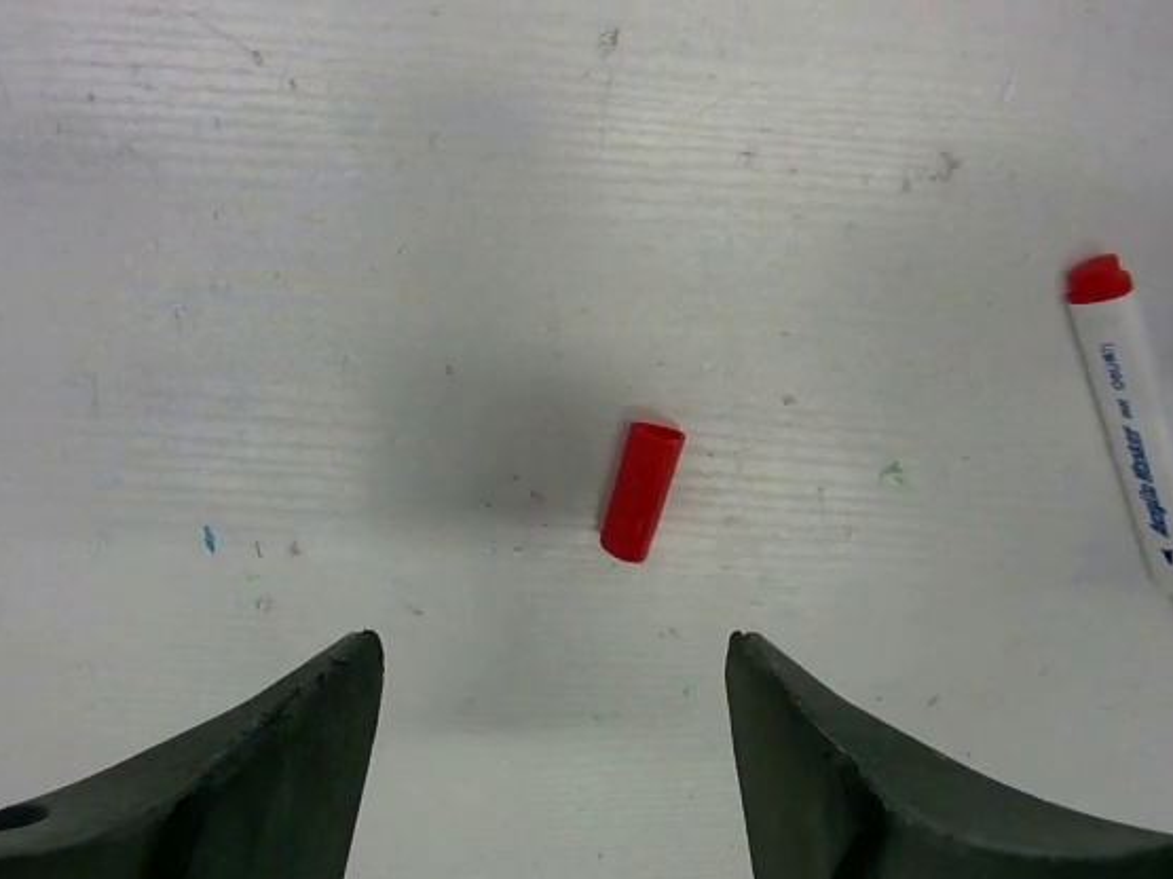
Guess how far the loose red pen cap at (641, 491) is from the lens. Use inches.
~7.2in.
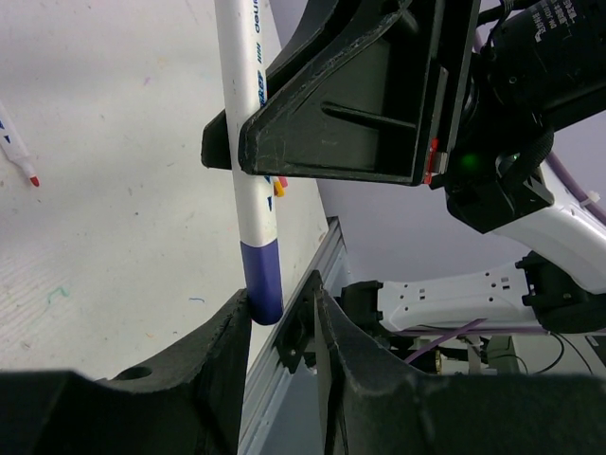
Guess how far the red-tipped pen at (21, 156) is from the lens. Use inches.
~9.4in.
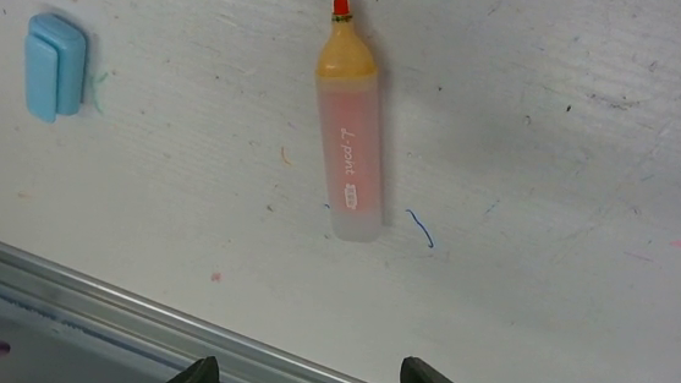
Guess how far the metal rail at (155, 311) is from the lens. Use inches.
~13.1in.
